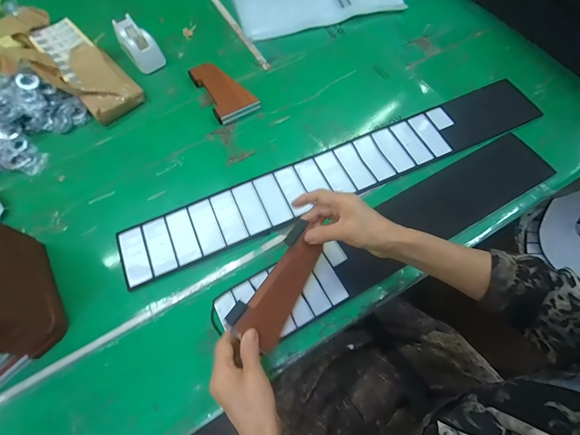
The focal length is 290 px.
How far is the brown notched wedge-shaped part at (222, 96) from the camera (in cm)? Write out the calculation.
Edges: (204, 63), (240, 117)
Real size ~ 12.4 cm
Size in the image = sqrt((240 - 204)**2 + (117 - 63)**2) = 65 px
Depth = focal length * real size / size in the image = 290 * 12.4 / 65 = 55.3 cm
